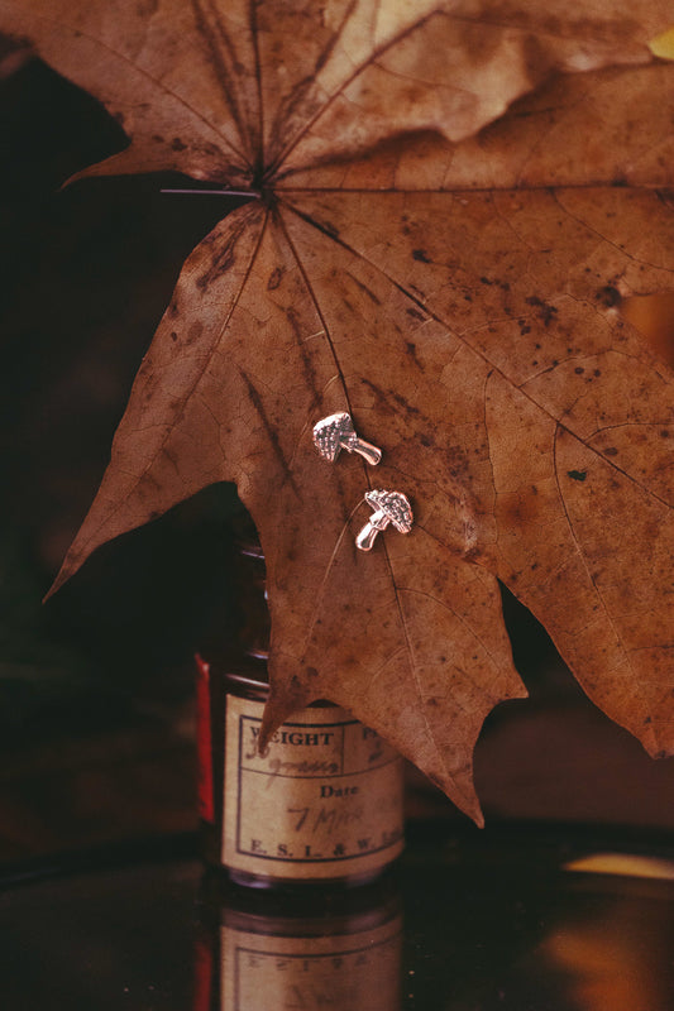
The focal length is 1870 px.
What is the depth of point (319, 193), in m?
0.283
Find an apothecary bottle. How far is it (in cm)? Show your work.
Pixel: (296, 772)
Endpoints: (238, 537), (337, 883)
Apparent size = sqrt((337 - 238)^2 + (883 - 537)^2) = 360 px
Physical size: about 6.0 cm
Distance = focal length * physical size / apparent size = 1870 * 6.0 / 360 = 31.2 cm
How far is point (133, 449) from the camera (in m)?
0.281
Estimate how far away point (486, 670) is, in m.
0.278
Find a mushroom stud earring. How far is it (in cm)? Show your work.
Pixel: (342, 439)
Endpoints: (314, 426), (381, 458)
Apparent size = sqrt((381 - 314)^2 + (458 - 426)^2) = 74 px
Physical size: about 1.1 cm
Distance = focal length * physical size / apparent size = 1870 * 1.1 / 74 = 27.8 cm
